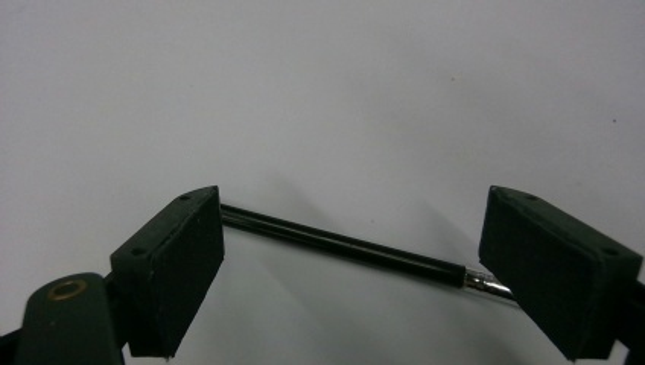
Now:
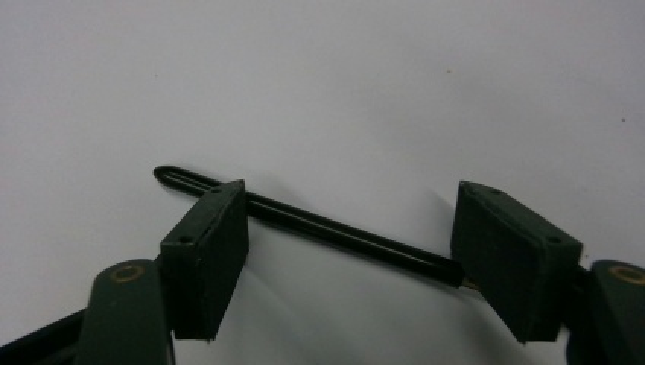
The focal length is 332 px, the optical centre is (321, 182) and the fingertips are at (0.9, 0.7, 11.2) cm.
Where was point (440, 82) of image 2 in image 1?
[445, 89]
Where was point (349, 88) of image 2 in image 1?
[356, 96]
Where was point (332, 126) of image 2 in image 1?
[340, 133]
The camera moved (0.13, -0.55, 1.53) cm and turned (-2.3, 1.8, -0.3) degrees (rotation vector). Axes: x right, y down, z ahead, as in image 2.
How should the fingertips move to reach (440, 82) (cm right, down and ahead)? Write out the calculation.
Match in image 1: (445, 89)
Lens distortion: small
With the camera's turn undone = (445, 89) rotated by (2.3, -1.8, 0.3) degrees = (435, 76)
Shift in y = 76 - 82 = -6 px, too small to triangulate
Depth ~ 12.4 cm
Right of the camera = (x - centre x) * depth / focal length = (440 - 321) * 12.4 / 332 = 4.4 cm
Down from the camera = (y - centre y) * depth / focal length = (82 - 182) * 12.4 / 332 = -3.7 cm
Offset = (right, down, depth) - fingertips = (4.4, -3.7, 12.4) - (0.9, 0.7, 11.2) = (3.5, -4.4, 1.2) cm
If I closed now, would that point be between the fingertips? no
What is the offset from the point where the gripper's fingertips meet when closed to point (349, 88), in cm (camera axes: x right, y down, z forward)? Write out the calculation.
Match in image 1: (356, 96)
Lens distortion: small
With the camera's turn undone = (356, 96) rotated by (2.3, -1.8, 0.3) degrees = (346, 82)
Shift in y = 82 - 88 = -6 px, too small to triangulate
Depth ~ 12.3 cm
Right of the camera = (x - centre x) * depth / focal length = (349 - 321) * 12.3 / 332 = 1.0 cm
Down from the camera = (y - centre y) * depth / focal length = (88 - 182) * 12.3 / 332 = -3.5 cm
Offset = (right, down, depth) - fingertips = (1.0, -3.5, 12.3) - (0.9, 0.7, 11.2) = (0.1, -4.2, 1.1) cm
If I closed now, would that point be between the fingertips? no
